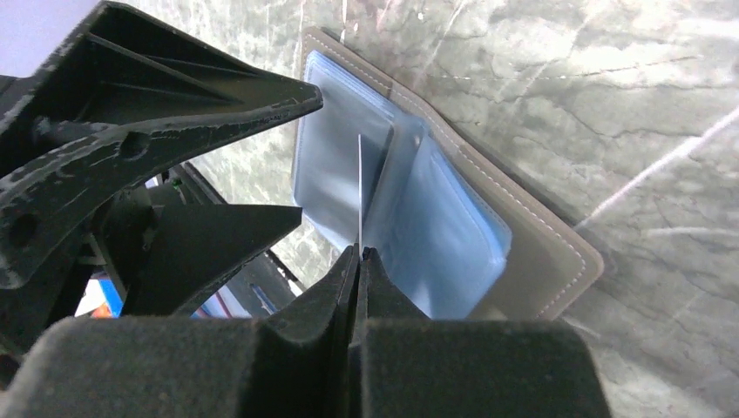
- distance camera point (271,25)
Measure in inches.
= 8.2
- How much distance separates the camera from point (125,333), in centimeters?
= 3.2
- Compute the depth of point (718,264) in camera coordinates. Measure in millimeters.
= 95
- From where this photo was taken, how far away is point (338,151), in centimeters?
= 17.9
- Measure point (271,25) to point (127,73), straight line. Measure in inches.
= 4.1
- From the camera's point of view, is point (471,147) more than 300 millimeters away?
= nope
